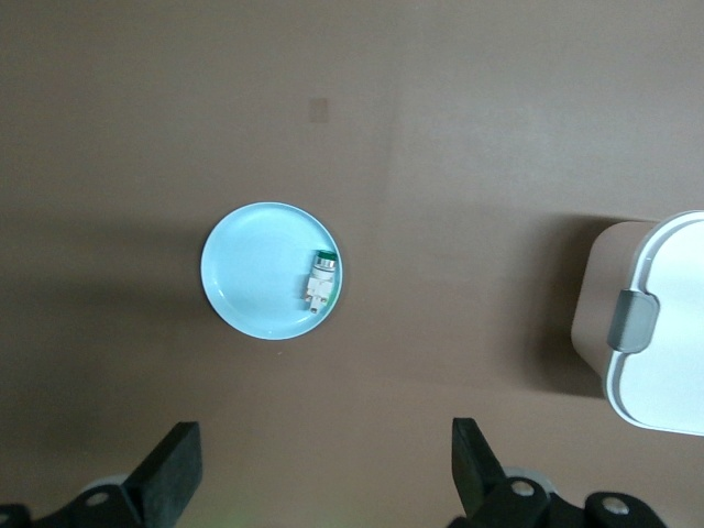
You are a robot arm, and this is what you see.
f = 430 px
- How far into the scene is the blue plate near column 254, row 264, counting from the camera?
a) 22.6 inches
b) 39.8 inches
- a) 22.6 inches
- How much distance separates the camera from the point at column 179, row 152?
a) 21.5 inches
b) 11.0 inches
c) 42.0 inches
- a) 21.5 inches
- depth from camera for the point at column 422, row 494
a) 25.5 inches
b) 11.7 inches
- a) 25.5 inches
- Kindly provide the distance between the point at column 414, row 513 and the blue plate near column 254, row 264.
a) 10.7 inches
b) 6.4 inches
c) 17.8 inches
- c) 17.8 inches
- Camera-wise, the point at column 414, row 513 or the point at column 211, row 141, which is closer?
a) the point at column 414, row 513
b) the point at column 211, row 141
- b) the point at column 211, row 141
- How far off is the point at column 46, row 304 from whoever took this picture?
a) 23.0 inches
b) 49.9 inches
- a) 23.0 inches
